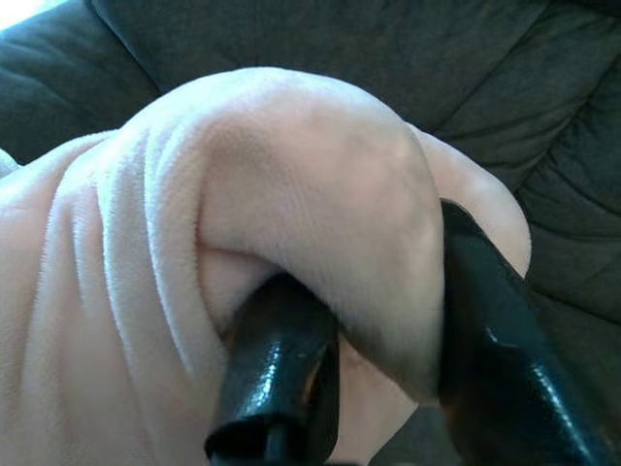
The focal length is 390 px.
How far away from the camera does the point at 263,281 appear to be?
0.066 meters

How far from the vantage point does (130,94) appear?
0.507m

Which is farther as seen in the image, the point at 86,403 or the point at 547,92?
the point at 547,92

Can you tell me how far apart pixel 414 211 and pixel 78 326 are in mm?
75

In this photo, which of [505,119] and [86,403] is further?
[505,119]

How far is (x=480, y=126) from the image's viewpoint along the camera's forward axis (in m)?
0.471

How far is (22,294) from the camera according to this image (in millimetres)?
87

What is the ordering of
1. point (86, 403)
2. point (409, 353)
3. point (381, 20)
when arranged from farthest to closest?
point (381, 20)
point (86, 403)
point (409, 353)

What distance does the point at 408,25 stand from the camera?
42.8 centimetres

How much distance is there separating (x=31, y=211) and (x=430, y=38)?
44.1 cm

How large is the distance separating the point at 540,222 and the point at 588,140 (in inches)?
4.59

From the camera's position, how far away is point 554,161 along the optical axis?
0.485 m

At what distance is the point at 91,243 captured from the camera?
85 millimetres

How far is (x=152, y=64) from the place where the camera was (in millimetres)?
503

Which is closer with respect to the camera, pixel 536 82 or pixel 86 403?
pixel 86 403

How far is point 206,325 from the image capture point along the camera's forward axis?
6.7 cm

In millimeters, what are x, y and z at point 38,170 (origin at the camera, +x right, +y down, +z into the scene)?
(-72, -14, 105)

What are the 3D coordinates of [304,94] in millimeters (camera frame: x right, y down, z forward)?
(0, -21, 63)

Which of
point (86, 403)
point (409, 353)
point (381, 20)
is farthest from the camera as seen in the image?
point (381, 20)

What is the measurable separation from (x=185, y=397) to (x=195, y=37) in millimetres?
485

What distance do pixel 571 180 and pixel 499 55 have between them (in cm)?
18.3

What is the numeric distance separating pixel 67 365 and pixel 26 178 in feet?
0.170

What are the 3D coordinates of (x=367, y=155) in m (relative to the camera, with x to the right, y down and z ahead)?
(0.010, -0.011, 0.062)
